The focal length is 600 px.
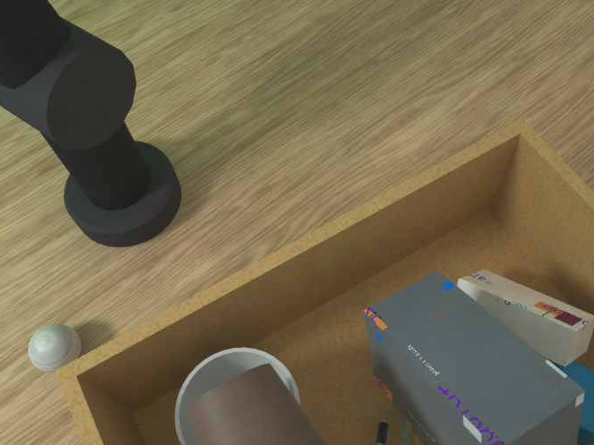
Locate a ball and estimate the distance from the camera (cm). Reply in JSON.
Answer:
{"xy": [54, 347], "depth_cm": 48.8}

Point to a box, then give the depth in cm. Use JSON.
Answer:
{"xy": [533, 315], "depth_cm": 43.8}

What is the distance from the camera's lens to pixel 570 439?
0.354 m

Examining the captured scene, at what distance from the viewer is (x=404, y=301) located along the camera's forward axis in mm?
413

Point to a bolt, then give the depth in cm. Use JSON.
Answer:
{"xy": [382, 433], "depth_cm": 46.2}

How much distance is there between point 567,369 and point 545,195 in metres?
0.133

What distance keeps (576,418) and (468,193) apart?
0.684ft

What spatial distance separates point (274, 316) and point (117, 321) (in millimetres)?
147

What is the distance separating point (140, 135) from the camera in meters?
0.633

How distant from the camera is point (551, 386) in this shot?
0.338 m

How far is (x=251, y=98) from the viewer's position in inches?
25.49

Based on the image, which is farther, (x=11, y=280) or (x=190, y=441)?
(x=11, y=280)

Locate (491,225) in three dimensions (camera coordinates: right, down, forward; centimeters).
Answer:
(17.9, 0.3, 55.1)

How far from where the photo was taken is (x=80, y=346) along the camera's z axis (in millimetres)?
510

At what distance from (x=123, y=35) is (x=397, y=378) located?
51.3cm

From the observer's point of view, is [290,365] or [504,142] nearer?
[504,142]

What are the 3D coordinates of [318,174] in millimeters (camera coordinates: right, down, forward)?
(21, -47, 595)

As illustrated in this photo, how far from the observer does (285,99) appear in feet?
2.113

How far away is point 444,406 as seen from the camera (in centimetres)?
35.5
